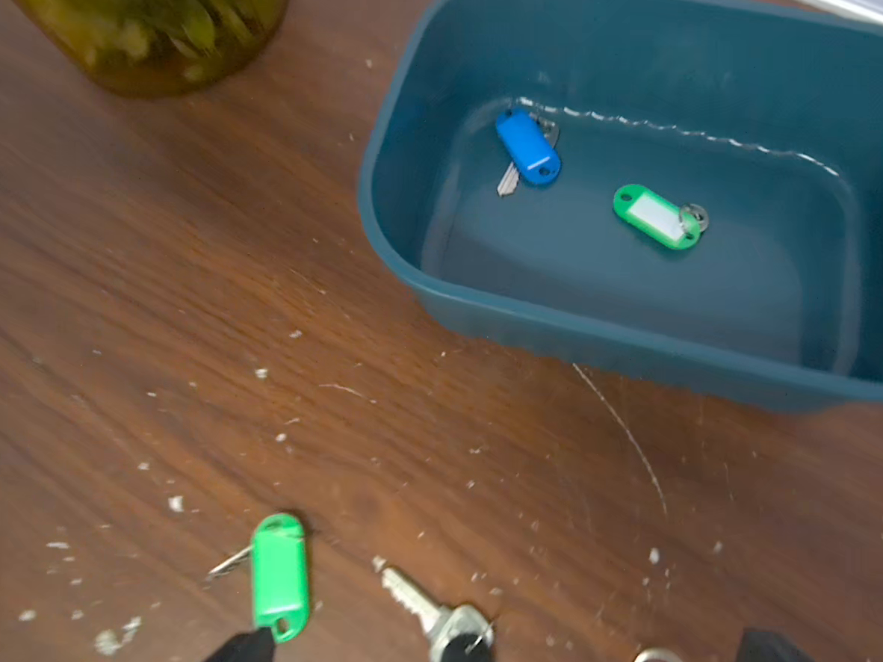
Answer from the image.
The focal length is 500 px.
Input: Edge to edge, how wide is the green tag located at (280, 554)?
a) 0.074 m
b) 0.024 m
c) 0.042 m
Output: b
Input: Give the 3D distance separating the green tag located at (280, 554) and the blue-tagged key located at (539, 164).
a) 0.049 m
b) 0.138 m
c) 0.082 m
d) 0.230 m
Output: d
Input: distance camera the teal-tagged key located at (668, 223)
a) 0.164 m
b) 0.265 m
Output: b
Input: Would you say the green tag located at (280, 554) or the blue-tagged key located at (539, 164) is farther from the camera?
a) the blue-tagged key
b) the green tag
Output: a
